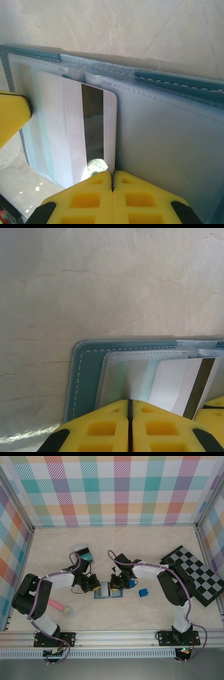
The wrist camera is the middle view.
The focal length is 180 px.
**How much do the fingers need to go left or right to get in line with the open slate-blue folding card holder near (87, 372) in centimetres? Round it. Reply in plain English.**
The sideways correction needed to align the end effector with the open slate-blue folding card holder near (87, 372) is 2cm to the left.

